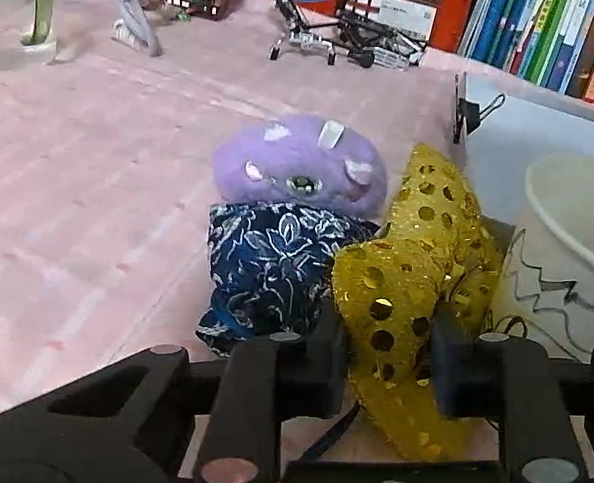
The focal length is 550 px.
[INFO] the spot at pixel 576,307/the spot at pixel 44,254 farther from lens: the spot at pixel 44,254
[INFO] farther one between the spot at pixel 365,132 and the spot at pixel 510,274: the spot at pixel 365,132
[INFO] the spot at pixel 227,393 distance from lens: 3.3 inches
[INFO] the spot at pixel 548,451 depth from viewpoint: 2.4 inches
